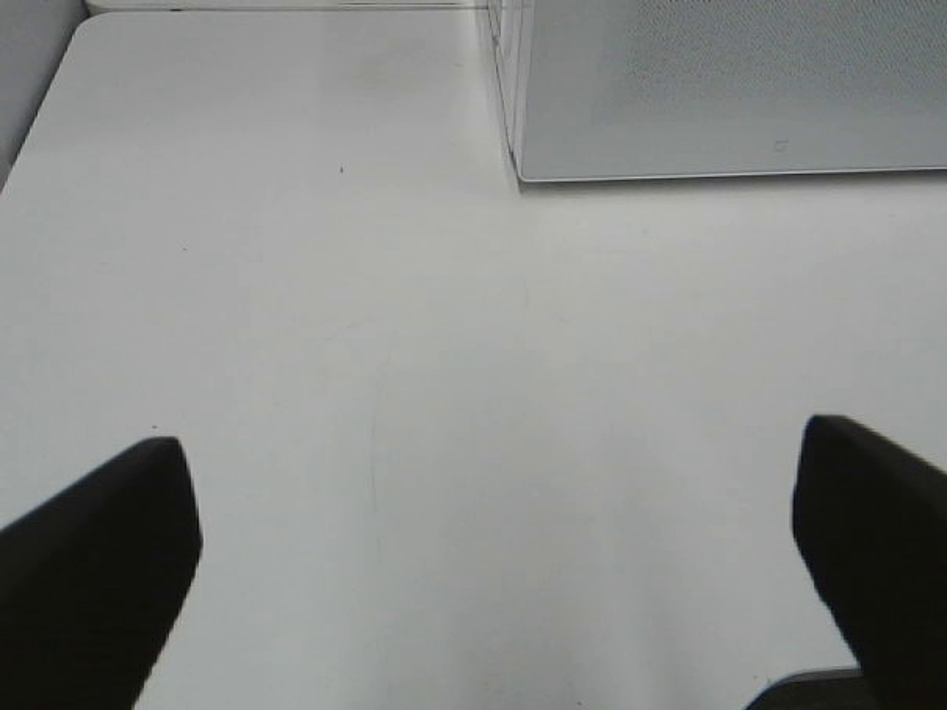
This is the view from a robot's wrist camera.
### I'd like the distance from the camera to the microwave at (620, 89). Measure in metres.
0.480m

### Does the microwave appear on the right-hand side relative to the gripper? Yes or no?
yes

